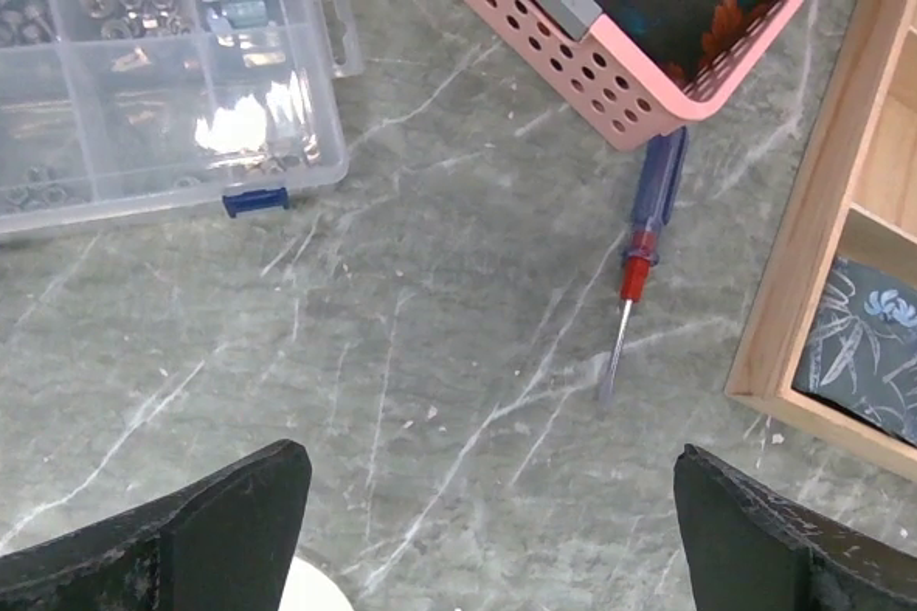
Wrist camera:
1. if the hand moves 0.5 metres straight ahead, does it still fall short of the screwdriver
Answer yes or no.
no
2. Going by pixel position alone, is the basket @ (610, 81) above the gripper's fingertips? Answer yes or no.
Yes.
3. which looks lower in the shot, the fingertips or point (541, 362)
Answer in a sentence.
In the shot, the fingertips appear lower than point (541, 362).
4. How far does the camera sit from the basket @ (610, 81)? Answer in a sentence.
Seen from the camera, the basket lies at a depth of 0.313 metres.
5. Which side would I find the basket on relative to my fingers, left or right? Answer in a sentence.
For alignment with the basket, the direction of travel is right.
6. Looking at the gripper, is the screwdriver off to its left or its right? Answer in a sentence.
In the photo, the screwdriver is found to the right of the gripper.
